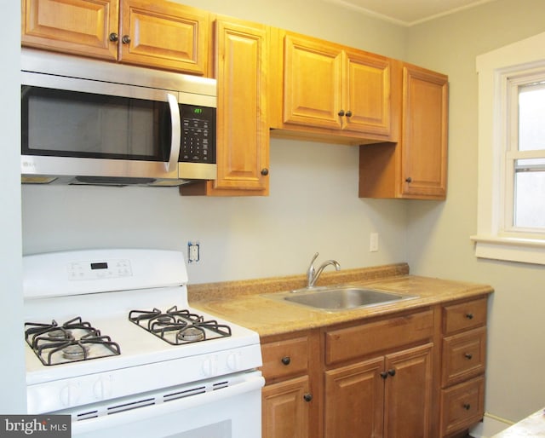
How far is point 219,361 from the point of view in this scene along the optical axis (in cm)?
162

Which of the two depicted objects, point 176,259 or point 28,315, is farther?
point 176,259

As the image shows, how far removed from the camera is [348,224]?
10.1 ft

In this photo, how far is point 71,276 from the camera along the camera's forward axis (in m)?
1.90

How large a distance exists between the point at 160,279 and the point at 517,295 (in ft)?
6.59

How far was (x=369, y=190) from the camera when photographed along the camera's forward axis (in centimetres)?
304

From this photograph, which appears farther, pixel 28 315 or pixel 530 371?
pixel 530 371

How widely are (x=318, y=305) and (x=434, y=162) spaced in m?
1.16

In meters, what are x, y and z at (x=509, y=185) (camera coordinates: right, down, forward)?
(1.40, -0.20, 2.90)

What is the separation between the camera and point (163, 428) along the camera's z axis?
4.86ft

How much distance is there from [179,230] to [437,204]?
68.8 inches

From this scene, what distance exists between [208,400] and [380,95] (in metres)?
1.87

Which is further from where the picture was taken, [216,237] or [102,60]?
[216,237]

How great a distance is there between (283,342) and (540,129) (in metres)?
1.99

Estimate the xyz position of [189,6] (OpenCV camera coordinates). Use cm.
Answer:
(-36, -93, 214)

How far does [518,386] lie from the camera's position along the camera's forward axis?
281cm

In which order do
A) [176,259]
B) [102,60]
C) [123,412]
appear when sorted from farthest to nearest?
[176,259], [102,60], [123,412]

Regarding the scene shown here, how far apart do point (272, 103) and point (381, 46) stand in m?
1.32

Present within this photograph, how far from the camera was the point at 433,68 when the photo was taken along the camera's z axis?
318 cm

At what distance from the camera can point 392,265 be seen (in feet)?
10.7

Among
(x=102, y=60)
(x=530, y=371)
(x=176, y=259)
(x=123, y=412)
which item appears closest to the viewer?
(x=123, y=412)

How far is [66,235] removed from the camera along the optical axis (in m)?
2.03

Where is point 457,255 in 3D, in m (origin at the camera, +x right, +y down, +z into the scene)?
(1.16, 0.23, 3.08)
